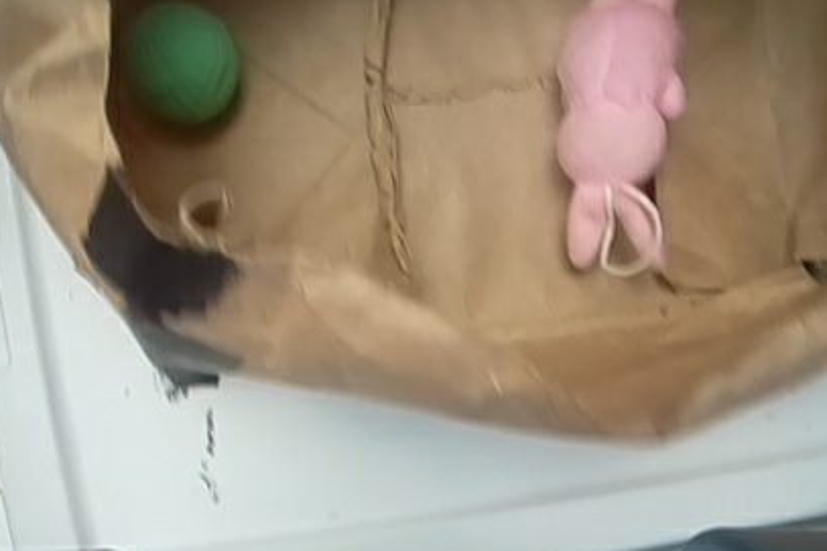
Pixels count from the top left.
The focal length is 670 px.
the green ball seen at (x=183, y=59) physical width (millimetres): 41
